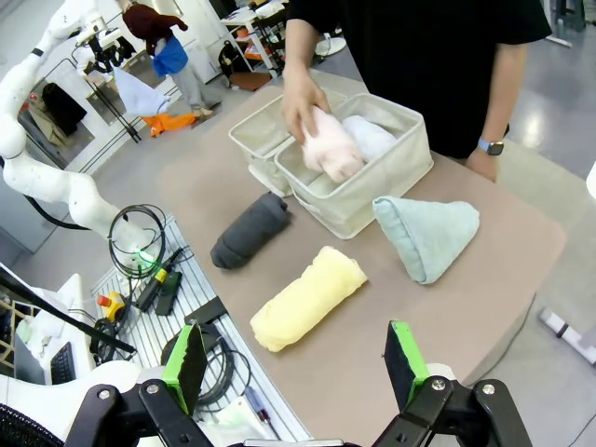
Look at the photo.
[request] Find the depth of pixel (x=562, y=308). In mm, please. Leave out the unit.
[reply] 1089
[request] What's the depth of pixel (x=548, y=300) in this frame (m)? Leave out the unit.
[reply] 1.142
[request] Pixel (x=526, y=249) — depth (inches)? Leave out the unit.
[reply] 20.6
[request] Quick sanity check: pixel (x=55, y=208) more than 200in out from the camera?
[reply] Nope.
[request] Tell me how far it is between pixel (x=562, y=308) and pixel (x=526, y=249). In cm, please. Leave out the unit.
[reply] 94.5
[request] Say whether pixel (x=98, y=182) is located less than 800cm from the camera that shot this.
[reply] Yep.
